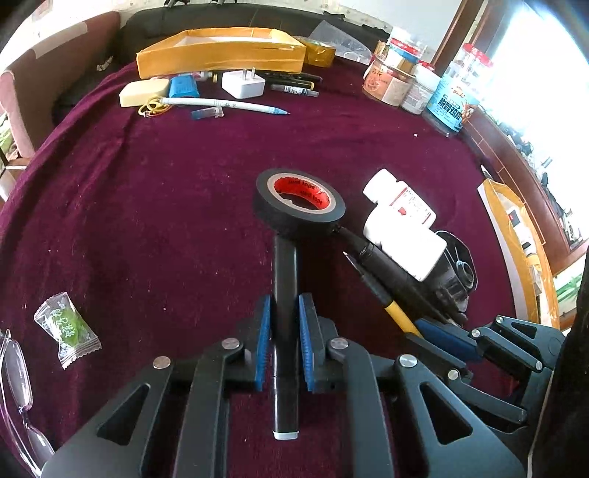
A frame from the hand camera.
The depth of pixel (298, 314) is 0.113 m.
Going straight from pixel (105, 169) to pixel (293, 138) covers 0.180 m.
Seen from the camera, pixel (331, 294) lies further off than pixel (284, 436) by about 0.054 m.
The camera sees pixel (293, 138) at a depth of 0.208 m.
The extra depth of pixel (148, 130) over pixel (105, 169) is 0.033 m.
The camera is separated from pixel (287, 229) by 0.128 m.
